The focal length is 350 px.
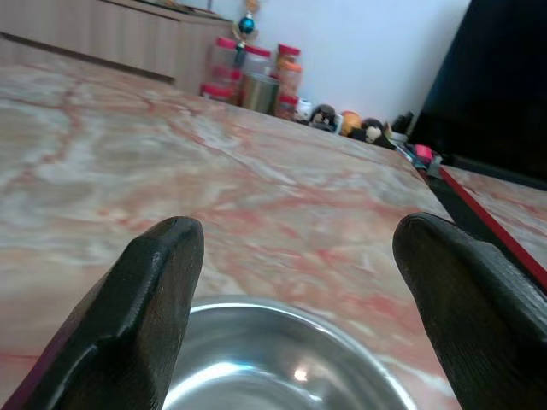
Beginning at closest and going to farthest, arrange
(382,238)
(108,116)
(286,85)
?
(382,238), (108,116), (286,85)

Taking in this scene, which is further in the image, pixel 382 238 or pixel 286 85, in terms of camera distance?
pixel 286 85

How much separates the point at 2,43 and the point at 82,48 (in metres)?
0.24

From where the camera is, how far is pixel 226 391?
20.7 cm

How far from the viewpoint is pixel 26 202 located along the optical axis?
32.8 centimetres

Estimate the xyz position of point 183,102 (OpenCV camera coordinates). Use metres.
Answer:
(-0.206, -0.228, 0.771)

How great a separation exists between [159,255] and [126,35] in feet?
3.54

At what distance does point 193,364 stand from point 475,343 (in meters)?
0.18

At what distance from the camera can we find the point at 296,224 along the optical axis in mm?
416

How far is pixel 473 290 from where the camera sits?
0.222ft

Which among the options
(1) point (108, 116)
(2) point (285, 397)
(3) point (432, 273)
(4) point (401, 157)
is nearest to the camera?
(3) point (432, 273)

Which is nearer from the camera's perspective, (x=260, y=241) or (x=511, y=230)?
(x=260, y=241)

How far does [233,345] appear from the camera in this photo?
217mm

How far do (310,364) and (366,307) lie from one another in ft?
0.38

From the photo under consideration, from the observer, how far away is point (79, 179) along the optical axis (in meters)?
0.38

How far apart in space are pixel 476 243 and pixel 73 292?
265 millimetres

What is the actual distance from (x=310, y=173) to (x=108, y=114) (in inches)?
14.32

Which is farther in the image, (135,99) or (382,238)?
(135,99)

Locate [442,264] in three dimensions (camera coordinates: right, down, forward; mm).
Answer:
(38, 14, 79)

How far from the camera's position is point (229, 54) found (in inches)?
46.67

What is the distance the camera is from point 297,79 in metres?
1.35

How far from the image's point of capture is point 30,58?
1014mm

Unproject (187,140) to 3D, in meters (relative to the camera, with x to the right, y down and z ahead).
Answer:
(-0.145, -0.106, 0.570)
